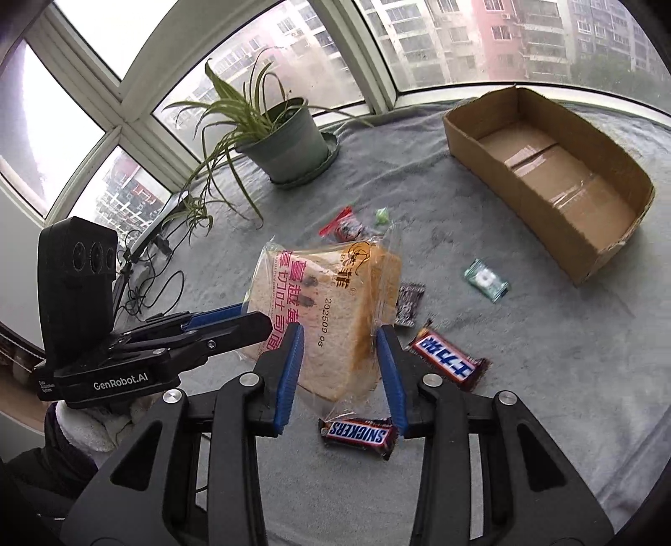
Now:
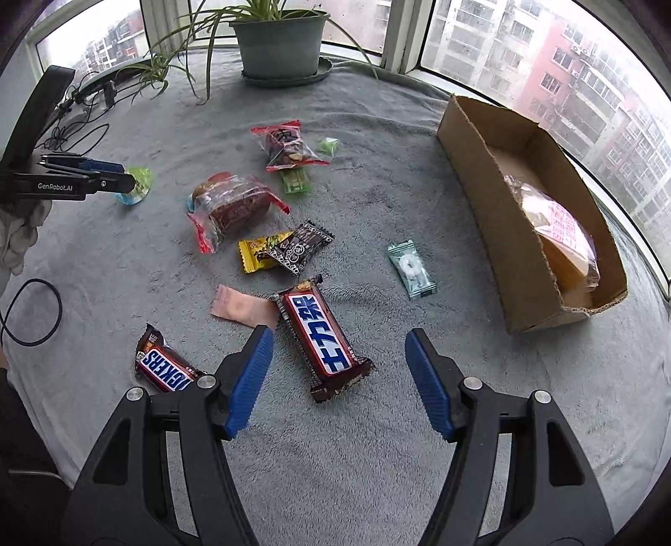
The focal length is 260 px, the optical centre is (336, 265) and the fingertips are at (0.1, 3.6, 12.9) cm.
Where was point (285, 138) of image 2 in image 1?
[350, 230]
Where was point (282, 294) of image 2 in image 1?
[411, 344]
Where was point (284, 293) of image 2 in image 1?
[412, 343]
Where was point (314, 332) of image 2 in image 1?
[442, 358]
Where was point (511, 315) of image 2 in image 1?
[571, 274]
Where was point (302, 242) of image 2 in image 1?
[406, 302]
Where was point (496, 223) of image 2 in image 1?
[527, 208]
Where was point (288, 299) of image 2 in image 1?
[417, 346]
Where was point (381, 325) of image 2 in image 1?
[483, 331]
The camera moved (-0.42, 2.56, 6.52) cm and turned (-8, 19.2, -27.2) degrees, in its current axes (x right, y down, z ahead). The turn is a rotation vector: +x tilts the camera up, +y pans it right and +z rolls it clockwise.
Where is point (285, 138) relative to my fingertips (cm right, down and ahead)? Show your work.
In image 1: (350, 230)
Lens distortion: too large to triangulate
Depth by eye ≈ 20.8 cm
Right of the camera ≈ -4.6 cm
Down from the camera ≈ -11.3 cm
From the fingertips = (right, down, depth) − fingertips = (-4.6, -11.3, 20.8) − (0.1, 3.6, 12.9) = (-4.7, -14.9, 7.9) cm
Between the fingers? no
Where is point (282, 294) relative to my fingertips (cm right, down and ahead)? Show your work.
In image 1: (411, 344)
Lens distortion: too large to triangulate
Depth by eye ≈ 15.5 cm
Right of the camera = (x − centre x) × depth / focal length = (282 − 336) × 15.5 / 260 = -3.2 cm
Down from the camera = (y − centre y) × depth / focal length = (294 − 265) × 15.5 / 260 = 1.7 cm
From the fingertips = (right, down, depth) − fingertips = (-3.2, 1.7, 15.5) − (0.1, 3.6, 12.9) = (-3.3, -1.9, 2.6) cm
Between the fingers? no
